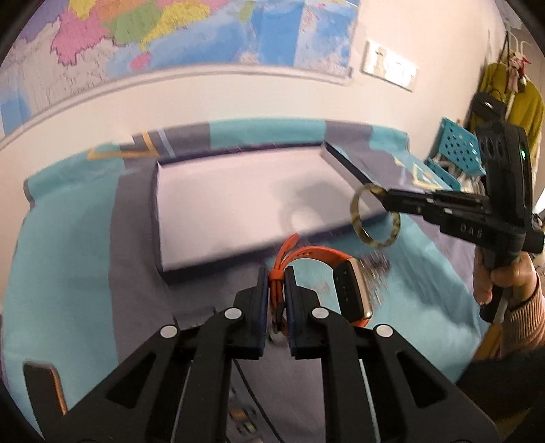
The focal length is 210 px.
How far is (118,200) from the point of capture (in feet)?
0.77

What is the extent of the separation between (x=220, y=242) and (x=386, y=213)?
21.7 centimetres

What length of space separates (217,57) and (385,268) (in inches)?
15.82

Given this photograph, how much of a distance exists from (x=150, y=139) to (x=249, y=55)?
22.7cm

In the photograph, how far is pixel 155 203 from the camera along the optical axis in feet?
0.69

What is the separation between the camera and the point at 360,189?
0.19 meters

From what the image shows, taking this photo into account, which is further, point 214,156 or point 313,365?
point 214,156

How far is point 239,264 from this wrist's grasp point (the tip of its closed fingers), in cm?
7.1

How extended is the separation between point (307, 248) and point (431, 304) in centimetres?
20.1

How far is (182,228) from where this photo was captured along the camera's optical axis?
0.726 feet

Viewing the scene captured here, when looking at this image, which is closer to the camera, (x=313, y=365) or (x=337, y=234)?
(x=313, y=365)

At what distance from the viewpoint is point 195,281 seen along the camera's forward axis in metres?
0.18

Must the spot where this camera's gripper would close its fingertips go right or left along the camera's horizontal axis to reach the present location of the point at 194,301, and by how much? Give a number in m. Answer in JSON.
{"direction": "left", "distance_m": 0.072}

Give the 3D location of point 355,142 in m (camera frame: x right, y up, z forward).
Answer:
(0.210, 0.200, 0.493)

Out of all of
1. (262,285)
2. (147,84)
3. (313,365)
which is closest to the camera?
(262,285)

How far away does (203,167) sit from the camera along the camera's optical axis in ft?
0.98

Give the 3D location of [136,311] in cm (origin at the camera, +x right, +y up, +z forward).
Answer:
(-12.7, -8.4, 14.8)

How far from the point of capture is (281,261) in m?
0.12

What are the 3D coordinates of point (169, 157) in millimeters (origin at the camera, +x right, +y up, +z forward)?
(-155, 91, 270)

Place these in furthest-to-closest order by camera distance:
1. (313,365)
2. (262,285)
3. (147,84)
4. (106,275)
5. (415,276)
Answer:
1. (147,84)
2. (415,276)
3. (106,275)
4. (313,365)
5. (262,285)

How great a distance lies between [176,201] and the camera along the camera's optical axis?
9.78 inches

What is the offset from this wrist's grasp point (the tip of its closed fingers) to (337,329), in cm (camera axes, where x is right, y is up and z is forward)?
(2.2, -0.3, -6.7)

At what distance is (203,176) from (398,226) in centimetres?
26.0

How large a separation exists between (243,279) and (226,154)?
0.20 metres

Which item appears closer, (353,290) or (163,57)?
(353,290)

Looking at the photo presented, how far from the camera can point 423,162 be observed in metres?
0.77

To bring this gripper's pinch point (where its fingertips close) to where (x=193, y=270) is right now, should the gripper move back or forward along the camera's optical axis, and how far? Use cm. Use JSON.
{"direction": "forward", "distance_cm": 3.8}
